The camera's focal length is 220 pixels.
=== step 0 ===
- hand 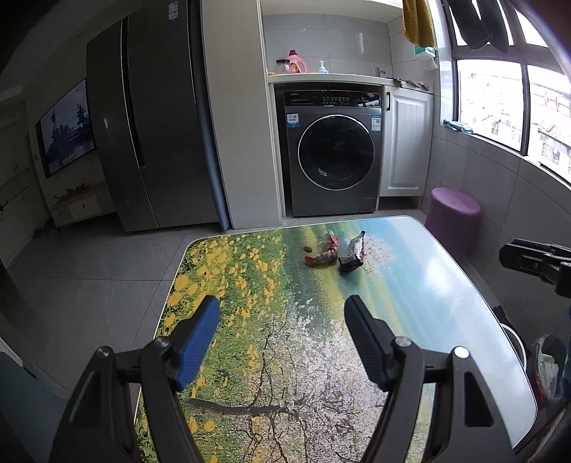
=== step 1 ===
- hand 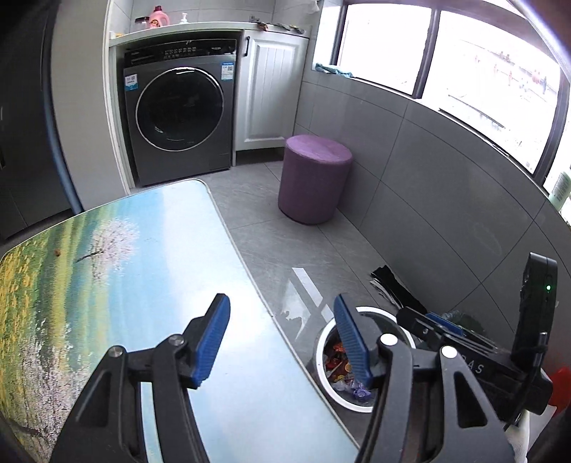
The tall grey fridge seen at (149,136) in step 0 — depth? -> It's about 108.4 cm away.
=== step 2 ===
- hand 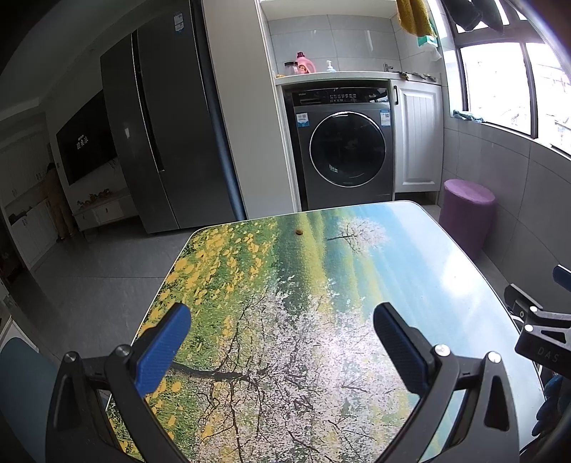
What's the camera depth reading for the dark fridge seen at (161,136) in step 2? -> The dark fridge seen at (161,136) in step 2 sits about 119.7 cm away.
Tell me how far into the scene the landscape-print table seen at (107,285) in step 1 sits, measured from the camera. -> That's 21.5 cm.
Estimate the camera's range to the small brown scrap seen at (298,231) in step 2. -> Roughly 45.4 cm.
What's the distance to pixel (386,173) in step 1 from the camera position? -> The depth is 81.7 cm.
